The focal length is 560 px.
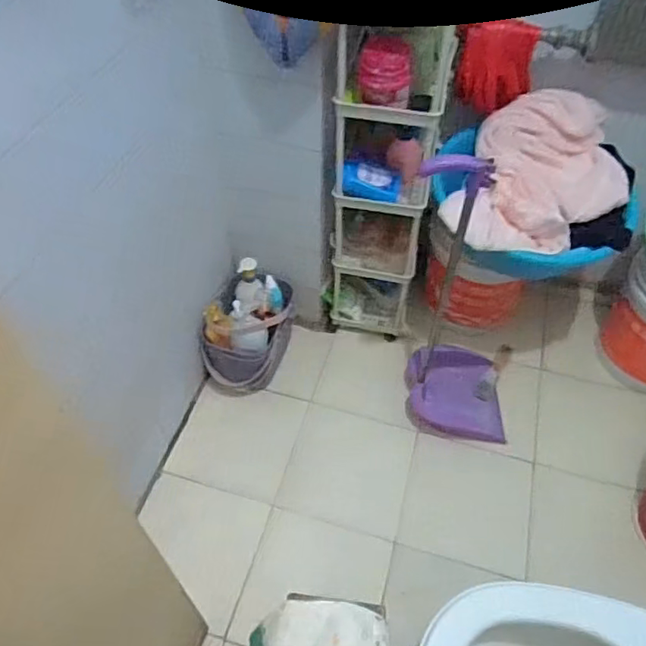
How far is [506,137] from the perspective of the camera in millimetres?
1321

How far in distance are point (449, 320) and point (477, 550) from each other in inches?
24.53

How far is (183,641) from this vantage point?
3.180ft

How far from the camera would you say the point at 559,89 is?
1.320m

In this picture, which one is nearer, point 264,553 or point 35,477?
point 35,477

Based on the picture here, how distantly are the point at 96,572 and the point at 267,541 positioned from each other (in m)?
0.663

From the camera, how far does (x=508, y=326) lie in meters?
1.648

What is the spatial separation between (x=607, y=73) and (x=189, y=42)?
93.4cm

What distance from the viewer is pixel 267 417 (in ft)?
4.742

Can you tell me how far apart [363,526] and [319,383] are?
0.419m

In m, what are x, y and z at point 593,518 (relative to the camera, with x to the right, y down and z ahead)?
(0.657, 0.477, 1.365)

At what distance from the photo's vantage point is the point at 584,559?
1.326 m

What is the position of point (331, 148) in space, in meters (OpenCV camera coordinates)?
(0.019, -0.371, 1.196)

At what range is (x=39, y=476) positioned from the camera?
555mm

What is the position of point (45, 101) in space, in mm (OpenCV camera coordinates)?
(-385, -306, 778)

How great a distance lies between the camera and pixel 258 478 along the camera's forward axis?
1382 mm

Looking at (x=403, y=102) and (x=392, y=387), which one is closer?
(x=403, y=102)

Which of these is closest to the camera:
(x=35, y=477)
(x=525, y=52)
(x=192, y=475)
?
(x=35, y=477)

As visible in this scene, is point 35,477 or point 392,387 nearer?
point 35,477

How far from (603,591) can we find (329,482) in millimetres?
673

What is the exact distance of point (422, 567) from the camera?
1.282 meters

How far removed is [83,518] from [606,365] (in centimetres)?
147.1

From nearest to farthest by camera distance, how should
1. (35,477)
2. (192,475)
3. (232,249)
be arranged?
(35,477) → (192,475) → (232,249)
